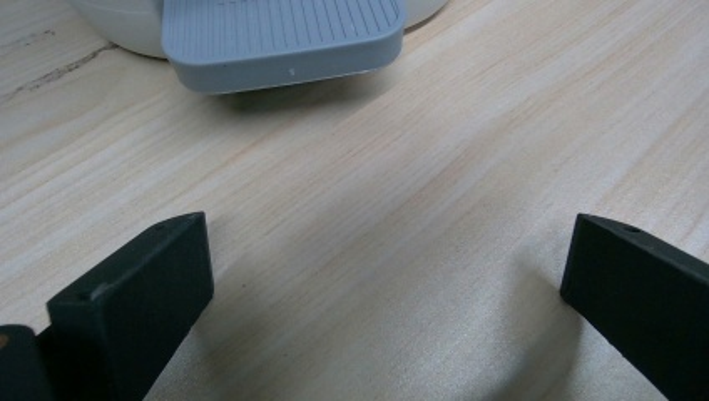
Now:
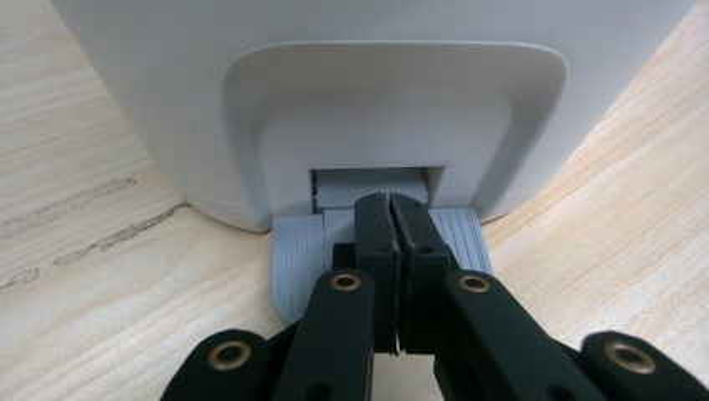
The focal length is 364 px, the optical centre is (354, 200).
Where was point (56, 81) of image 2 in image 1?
out of view
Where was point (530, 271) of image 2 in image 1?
[440, 70]
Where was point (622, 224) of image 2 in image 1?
[531, 27]
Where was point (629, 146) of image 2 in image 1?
out of view
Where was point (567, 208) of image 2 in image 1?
[480, 17]
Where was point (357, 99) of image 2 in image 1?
out of view
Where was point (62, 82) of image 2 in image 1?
out of view
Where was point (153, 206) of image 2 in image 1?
[76, 51]
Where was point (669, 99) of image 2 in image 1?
out of view
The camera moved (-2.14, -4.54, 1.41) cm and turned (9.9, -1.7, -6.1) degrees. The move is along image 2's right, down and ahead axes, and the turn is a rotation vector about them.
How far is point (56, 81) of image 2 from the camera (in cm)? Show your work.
In image 1: out of view, so can't triangulate
Estimated depth ≈ 18.1 cm
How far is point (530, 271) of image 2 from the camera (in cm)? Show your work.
In image 1: (440, 70)
Lens distortion: small
With the camera's turn undone = (440, 70) rotated by (-9.9, 1.7, 6.1) degrees = (457, 147)
Shift in y = 147 − 271 = -124 px
Pixels from centre = 147 − 200 = -53 px
Depth = (focal length × move down − pixels from centre × move ahead) ÷ shift = (364 × (-4.54) − (-53) × 1.41) ÷ (-124) = (-1652.56 − (-74.73)) ÷ (-124) = -1577.83 ÷ (-124) = 12.7 cm
